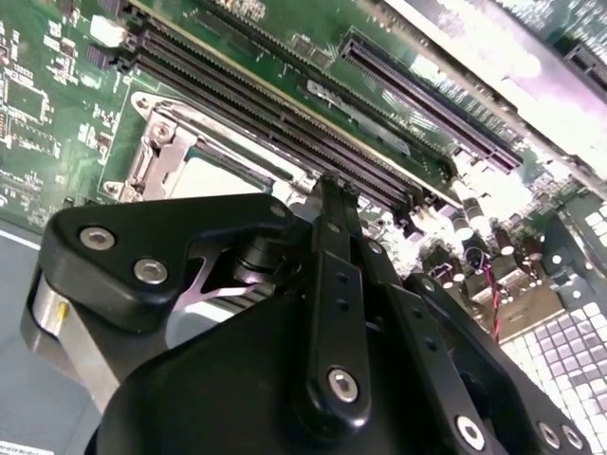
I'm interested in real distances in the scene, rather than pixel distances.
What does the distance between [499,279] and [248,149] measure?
0.146 metres

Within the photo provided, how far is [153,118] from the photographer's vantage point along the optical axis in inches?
6.30

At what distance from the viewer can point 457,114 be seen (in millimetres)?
145

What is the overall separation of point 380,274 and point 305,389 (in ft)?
0.178

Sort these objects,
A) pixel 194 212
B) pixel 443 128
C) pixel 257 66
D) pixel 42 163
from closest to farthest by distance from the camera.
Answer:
pixel 194 212 < pixel 257 66 < pixel 443 128 < pixel 42 163

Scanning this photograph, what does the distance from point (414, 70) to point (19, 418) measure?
0.226m

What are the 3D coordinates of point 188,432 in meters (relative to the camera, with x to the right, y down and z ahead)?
(-0.016, 0.029, 0.052)

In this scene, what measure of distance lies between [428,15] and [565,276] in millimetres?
161

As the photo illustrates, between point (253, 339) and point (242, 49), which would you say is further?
point (242, 49)

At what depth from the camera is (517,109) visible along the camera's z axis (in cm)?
8.1

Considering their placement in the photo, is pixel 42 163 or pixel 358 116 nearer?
pixel 358 116

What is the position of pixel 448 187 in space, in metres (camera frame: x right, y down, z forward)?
(0.060, -0.016, 0.154)

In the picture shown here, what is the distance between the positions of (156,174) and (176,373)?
13.7cm

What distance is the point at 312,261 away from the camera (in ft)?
0.317

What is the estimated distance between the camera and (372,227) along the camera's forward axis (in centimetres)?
19.8

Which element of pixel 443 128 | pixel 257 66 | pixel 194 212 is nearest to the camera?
pixel 194 212

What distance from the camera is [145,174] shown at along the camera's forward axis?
0.179m

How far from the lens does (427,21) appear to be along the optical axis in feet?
0.230

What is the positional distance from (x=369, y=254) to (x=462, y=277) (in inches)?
4.28

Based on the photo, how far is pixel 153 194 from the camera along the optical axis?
7.31 inches

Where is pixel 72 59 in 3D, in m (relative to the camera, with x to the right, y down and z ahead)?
(-0.093, -0.067, 0.150)

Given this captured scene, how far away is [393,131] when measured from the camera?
5.95 inches

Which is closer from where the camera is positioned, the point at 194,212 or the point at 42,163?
the point at 194,212
